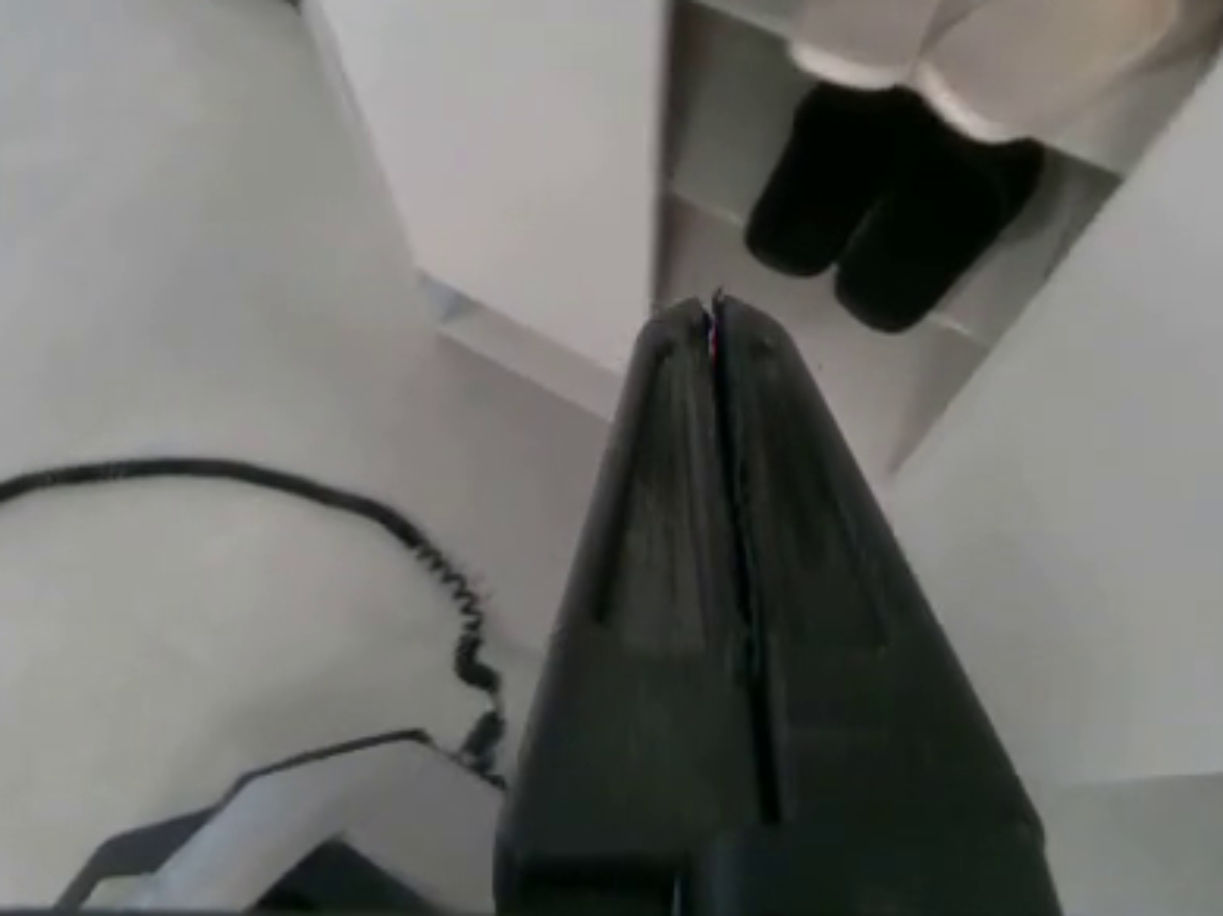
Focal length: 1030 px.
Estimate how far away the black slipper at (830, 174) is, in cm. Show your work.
Actual size: about 7.8 cm
Endpoints: (787, 147), (874, 202)
Size in the image = sqrt((874 - 787)^2 + (202 - 147)^2) = 103 px
Distance = focal length * actual size / size in the image = 1030 * 7.8 / 103 = 78.0 cm
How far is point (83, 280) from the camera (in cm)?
117.6
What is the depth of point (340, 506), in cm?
109.1
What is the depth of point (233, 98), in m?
1.264
